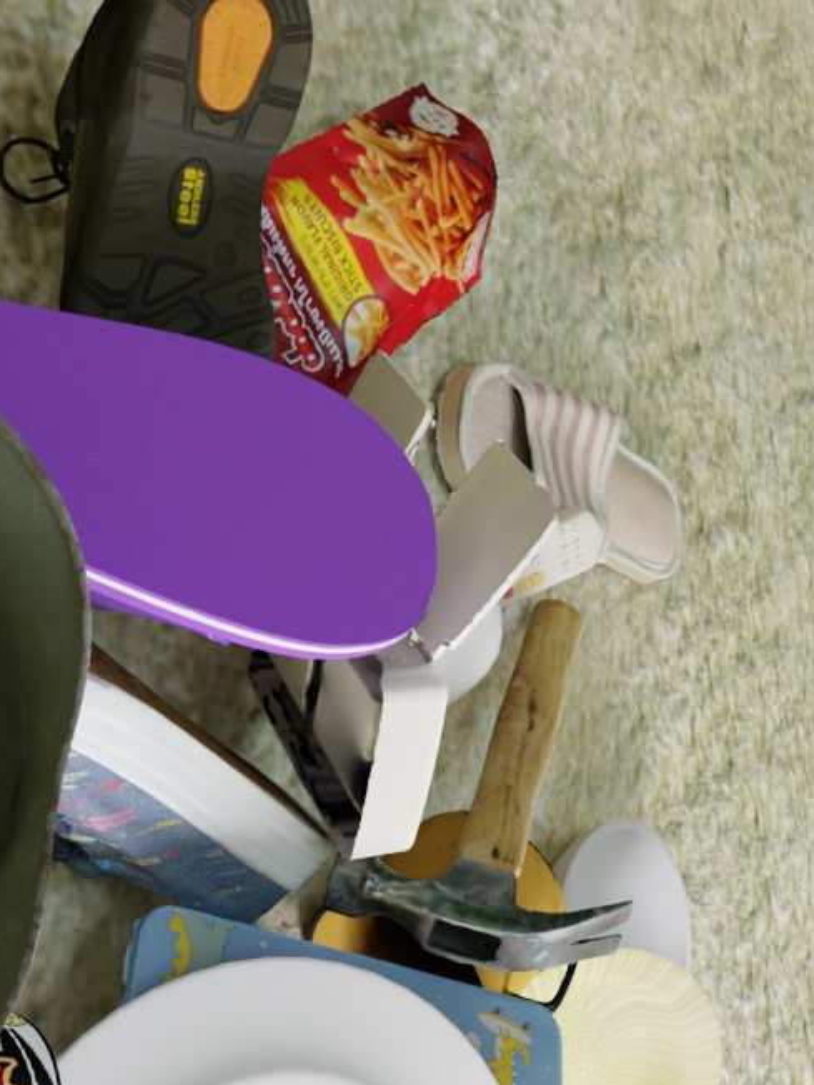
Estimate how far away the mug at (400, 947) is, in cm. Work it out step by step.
Opposite edges: (316, 918), (536, 976)
Actual size across the view: about 11.2 cm
Apparent size = sqrt((536 - 316)^2 + (976 - 918)^2) = 228 px
Focal length: about 1530 px
Depth = focal length * actual size / apparent size = 1530 * 11.2 / 228 = 75.2 cm
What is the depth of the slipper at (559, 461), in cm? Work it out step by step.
Opposite edges: (437, 401), (681, 526)
Actual size across the view: about 17.4 cm
Apparent size = sqrt((681 - 437)^2 + (526 - 401)^2) = 274 px
Depth = focal length * actual size / apparent size = 1530 * 17.4 / 274 = 97.2 cm
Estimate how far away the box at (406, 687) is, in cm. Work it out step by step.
Opposite edges: (512, 450), (339, 848)
Actual size across the view: about 18.7 cm
Apparent size = sqrt((512 - 339)^2 + (848 - 450)^2) = 434 px
Depth = focal length * actual size / apparent size = 1530 * 18.7 / 434 = 65.9 cm
